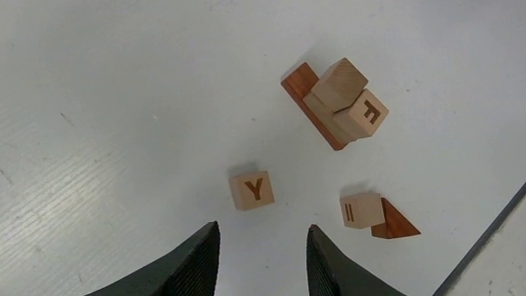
Camera-to-marked tan cube near (361, 210) range? [inches] Reply in plain English.
Answer:
Close to 15.0 inches.
Is the lettered tan cube near (364, 114) positioned to the left or right of the gripper in this frame? Reply in plain English.
Answer:
Right, I think.
How far is the reddish-brown wedge in front of your fingers, counting only the direction they point? [inches] Reply in plain English.
Answer:
5.5 inches in the pointing direction.
Align with the reddish-brown bar: left or right? Reply in plain English.
Answer:
Right.
side-to-side offset of the plain tan cube near (340, 83) from fingertips
[inches] Reply in plain English.
Answer:
Roughly 2.3 inches to the right.
Where does the marked tan cube near (361, 210) sit, left or right, with respect to the gripper? Reply in plain English.
Answer:
The marked tan cube near (361, 210)? right.
If I wanted my jaws lined up with the reddish-brown wedge, how far would I slide sideways? [inches] Reply in plain English.
Answer:
Looks like 4.9 inches to the right.
